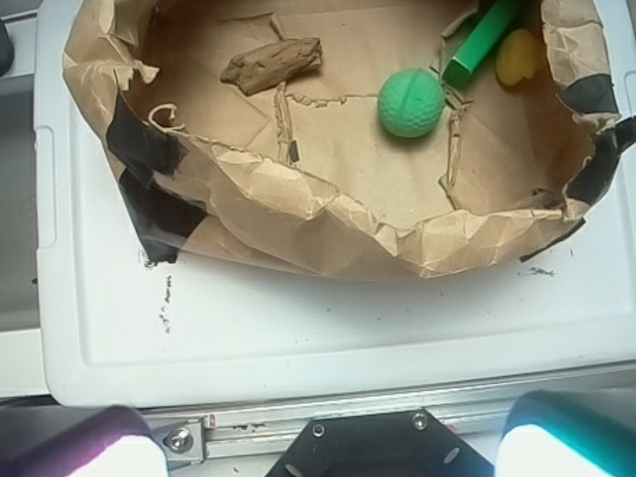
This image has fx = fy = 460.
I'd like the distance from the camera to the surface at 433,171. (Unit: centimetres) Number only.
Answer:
29.8
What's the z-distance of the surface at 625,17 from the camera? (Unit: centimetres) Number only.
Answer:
30.8
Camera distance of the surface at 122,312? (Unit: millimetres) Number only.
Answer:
290
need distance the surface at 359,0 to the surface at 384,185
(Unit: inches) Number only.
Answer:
5.0
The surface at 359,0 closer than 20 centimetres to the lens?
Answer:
no
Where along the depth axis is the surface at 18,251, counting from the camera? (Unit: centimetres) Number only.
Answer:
30.3
